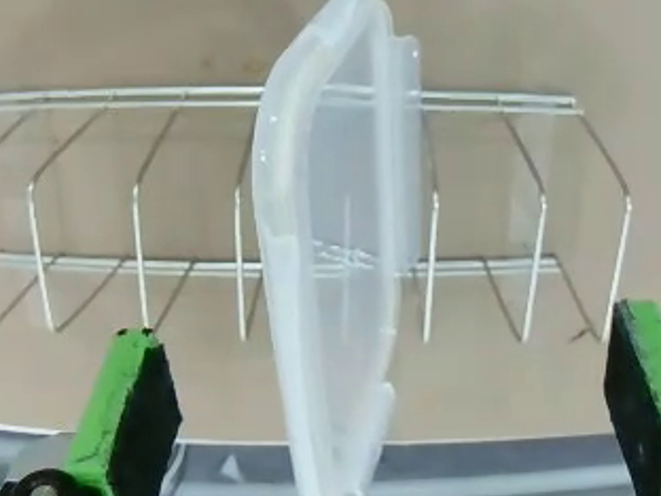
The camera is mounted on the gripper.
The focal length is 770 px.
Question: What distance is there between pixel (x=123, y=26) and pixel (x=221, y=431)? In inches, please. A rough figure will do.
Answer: 9 inches.

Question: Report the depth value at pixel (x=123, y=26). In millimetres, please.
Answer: 352 millimetres.

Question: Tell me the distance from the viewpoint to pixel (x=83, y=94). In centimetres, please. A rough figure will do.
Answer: 36 centimetres.

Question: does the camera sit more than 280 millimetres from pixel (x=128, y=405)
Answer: Nope.

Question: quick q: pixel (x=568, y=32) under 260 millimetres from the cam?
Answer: Nope.

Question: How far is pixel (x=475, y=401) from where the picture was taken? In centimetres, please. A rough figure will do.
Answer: 43 centimetres.

